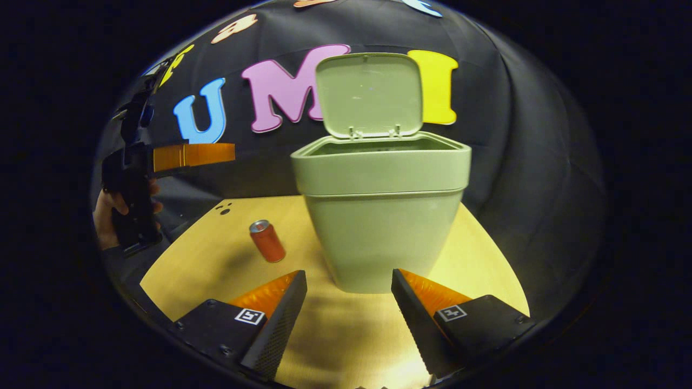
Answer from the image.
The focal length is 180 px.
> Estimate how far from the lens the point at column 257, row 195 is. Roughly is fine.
Its depth is about 73 centimetres.
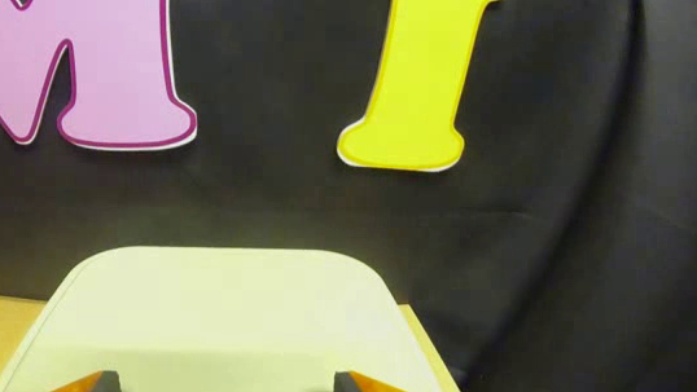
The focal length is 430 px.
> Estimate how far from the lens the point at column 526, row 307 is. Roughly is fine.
Its depth is about 66 centimetres.
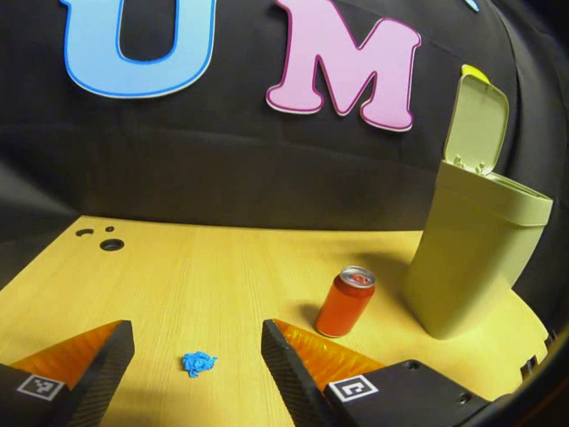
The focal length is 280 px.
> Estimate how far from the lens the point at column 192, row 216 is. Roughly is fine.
Its depth is about 60 centimetres.
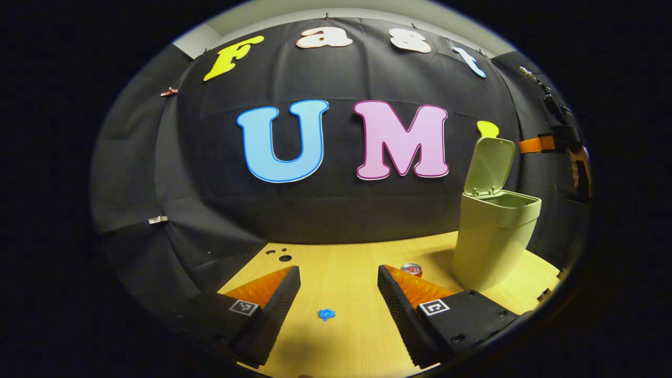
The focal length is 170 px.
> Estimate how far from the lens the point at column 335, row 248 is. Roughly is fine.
Its depth is about 68 centimetres.
